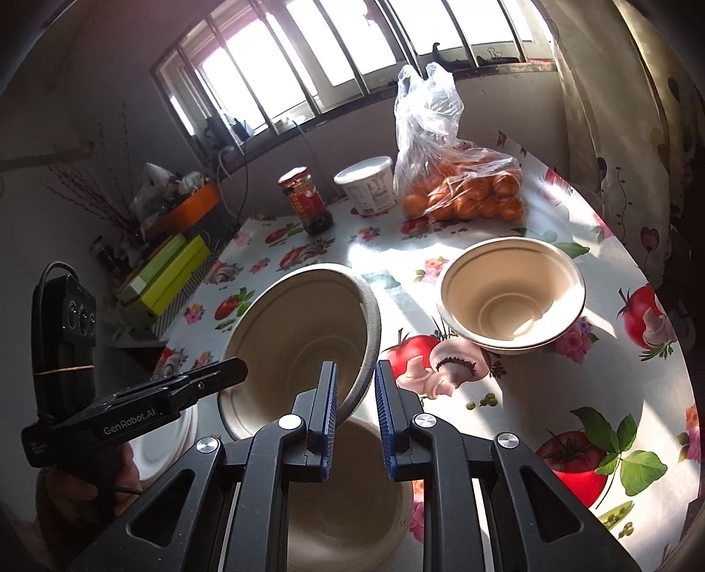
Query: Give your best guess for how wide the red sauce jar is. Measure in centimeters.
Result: 5.8 centimeters
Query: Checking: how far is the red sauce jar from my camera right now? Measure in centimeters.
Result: 48.3 centimeters
